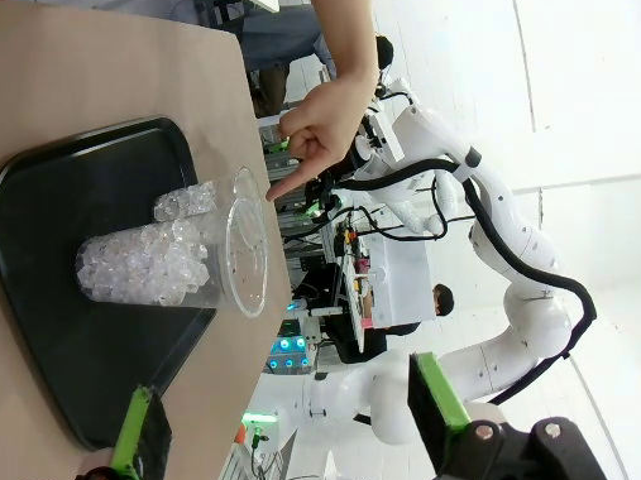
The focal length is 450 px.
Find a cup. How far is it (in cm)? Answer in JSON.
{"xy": [204, 259], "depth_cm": 32.0}
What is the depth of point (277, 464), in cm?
113.8
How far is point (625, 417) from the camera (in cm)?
245.4
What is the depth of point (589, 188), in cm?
355.8
